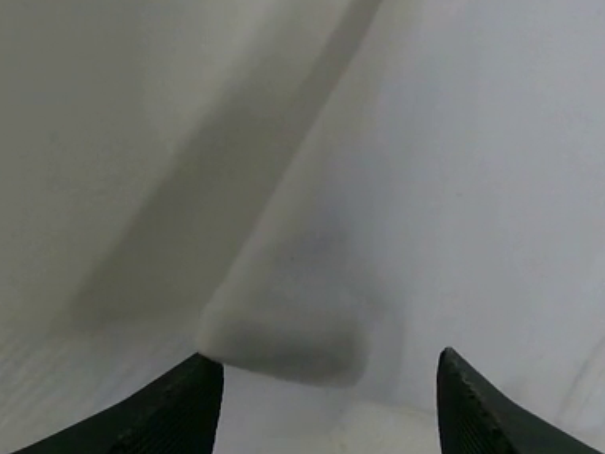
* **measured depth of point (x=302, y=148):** 7 inches
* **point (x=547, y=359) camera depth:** 8 inches
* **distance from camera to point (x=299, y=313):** 7 inches
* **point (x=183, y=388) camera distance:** 5 inches
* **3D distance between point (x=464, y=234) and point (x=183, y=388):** 4 inches
